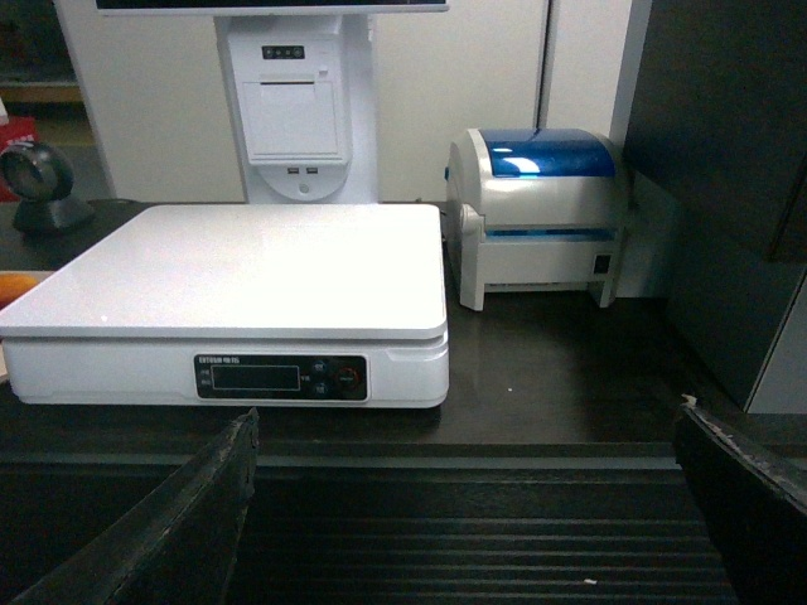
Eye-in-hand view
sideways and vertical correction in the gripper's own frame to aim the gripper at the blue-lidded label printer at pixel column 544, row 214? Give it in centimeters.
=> 11.3 to the right and 9.8 down
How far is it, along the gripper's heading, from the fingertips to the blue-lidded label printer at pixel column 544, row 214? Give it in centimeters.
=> 41.3
